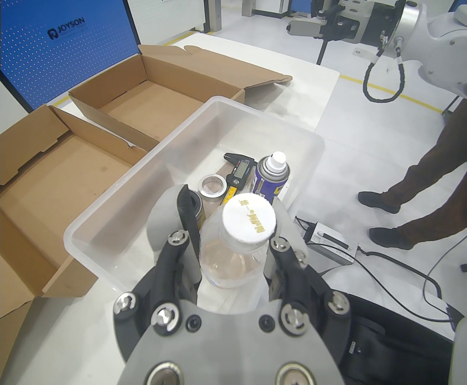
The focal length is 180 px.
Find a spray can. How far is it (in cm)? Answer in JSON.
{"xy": [273, 170], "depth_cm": 21.2}
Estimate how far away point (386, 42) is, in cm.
21.8
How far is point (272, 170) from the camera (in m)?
0.213
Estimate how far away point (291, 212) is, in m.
0.191
